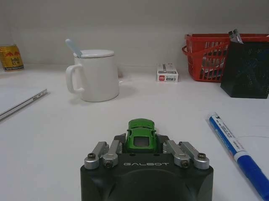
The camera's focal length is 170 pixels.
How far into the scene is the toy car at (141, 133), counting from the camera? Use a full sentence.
Relative to the camera, the toy car at (141, 133) sits at a depth of 7.5 in.
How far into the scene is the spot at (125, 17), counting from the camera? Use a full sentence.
Relative to the camera, the spot at (125, 17) sits at a depth of 22.6 in.
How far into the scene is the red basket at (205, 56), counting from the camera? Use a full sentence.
Relative to the camera, the red basket at (205, 56) sits at a depth of 16.1 in.
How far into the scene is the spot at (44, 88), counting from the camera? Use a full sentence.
Relative to the camera, the spot at (44, 88) sits at a depth of 15.1 in.
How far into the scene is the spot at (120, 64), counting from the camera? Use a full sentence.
Relative to the camera, the spot at (120, 64) sits at a depth of 25.5 in.
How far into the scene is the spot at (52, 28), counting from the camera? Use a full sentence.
Relative to the camera, the spot at (52, 28) sits at a depth of 25.4 in.
